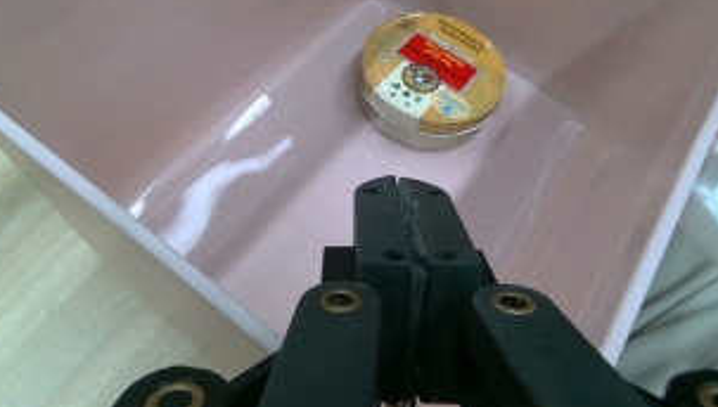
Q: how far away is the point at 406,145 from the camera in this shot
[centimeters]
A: It's about 24.5 centimeters away.
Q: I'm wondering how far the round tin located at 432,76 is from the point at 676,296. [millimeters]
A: Roughly 165 millimeters in a straight line.
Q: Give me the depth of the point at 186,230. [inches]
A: The depth is 8.5 inches.
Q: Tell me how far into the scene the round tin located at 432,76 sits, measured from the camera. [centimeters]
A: The depth is 23.6 centimeters.
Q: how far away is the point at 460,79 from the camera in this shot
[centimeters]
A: That's 23.7 centimeters.
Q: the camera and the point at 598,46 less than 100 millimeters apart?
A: no
